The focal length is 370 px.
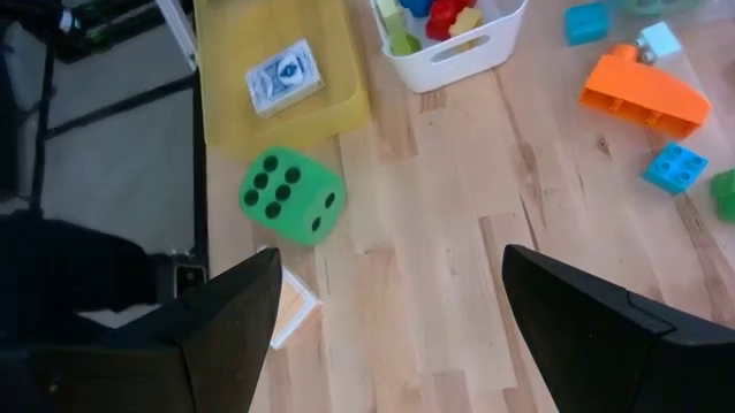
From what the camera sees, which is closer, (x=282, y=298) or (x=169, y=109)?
(x=282, y=298)

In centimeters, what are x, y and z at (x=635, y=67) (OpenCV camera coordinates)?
(23.8, -12.4, 33.0)

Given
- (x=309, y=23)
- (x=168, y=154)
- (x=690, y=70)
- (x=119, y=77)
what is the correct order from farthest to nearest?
(x=119, y=77) → (x=168, y=154) → (x=309, y=23) → (x=690, y=70)

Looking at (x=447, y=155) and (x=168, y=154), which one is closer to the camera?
(x=447, y=155)

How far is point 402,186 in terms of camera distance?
0.40m

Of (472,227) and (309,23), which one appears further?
(309,23)

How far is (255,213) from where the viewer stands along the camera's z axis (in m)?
0.36

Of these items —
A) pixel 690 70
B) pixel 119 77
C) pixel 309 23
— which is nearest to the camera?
pixel 690 70

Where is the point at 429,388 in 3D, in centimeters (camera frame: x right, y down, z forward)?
(5.7, 16.9, 34.9)

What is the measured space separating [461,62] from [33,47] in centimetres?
83.7

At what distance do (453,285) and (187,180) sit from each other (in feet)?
1.26

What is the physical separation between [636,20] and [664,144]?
12.9 cm

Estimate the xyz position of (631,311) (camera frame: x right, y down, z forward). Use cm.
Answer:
(4.7, 1.9, 6.6)

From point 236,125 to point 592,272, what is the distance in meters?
0.43

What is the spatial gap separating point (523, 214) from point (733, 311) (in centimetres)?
17.1

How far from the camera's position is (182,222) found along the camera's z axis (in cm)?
50.0

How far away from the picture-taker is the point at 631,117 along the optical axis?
34.6cm

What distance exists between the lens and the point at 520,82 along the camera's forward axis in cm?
39.1

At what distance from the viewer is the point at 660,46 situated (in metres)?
0.33

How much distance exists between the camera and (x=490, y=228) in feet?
1.20

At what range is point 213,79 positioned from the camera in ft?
1.53

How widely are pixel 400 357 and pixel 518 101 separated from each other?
0.931ft

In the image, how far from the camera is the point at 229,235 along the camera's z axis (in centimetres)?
45.5
